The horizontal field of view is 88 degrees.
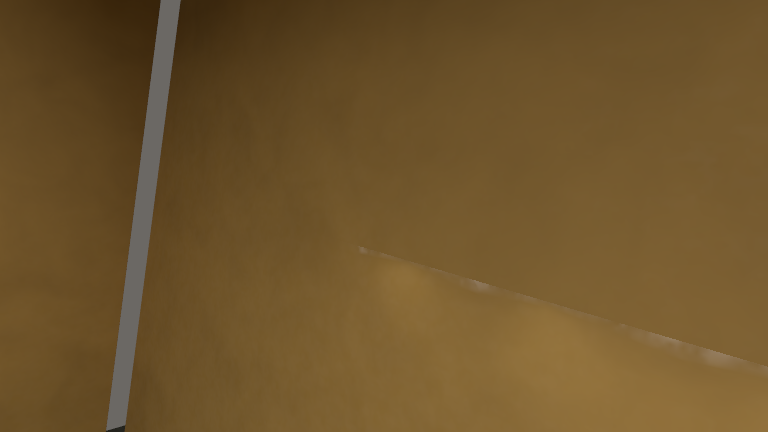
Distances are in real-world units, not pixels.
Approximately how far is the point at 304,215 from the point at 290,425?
2.942 feet

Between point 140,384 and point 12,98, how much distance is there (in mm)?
1966

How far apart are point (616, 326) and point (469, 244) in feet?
1.403

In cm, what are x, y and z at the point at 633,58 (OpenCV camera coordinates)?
(59.4, -37.5, 94.7)

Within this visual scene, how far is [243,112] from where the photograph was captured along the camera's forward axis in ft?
6.933

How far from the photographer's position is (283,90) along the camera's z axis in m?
1.885

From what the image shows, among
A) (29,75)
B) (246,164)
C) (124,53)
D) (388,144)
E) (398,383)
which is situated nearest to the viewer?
(398,383)

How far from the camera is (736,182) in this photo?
2.666 feet

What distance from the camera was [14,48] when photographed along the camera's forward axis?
219.6cm

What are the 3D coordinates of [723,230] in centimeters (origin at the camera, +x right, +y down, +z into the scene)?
(70.1, 3.0, 82.1)

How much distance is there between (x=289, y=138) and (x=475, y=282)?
1.109 m

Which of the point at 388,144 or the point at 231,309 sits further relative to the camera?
the point at 231,309

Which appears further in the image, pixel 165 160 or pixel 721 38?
pixel 165 160

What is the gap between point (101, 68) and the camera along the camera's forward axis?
249.9 centimetres

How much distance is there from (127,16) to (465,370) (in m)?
2.917

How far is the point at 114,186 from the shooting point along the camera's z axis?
2.651m

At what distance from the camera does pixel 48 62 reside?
2.309 m

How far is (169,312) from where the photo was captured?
2.561m

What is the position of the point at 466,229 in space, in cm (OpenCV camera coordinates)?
(25.1, 4.1, 120.7)

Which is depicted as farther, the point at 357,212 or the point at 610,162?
the point at 357,212

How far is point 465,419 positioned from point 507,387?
0.585ft

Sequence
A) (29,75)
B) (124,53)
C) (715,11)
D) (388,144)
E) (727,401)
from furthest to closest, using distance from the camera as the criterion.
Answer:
1. (124,53)
2. (29,75)
3. (388,144)
4. (715,11)
5. (727,401)

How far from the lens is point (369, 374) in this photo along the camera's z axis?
56.02 inches
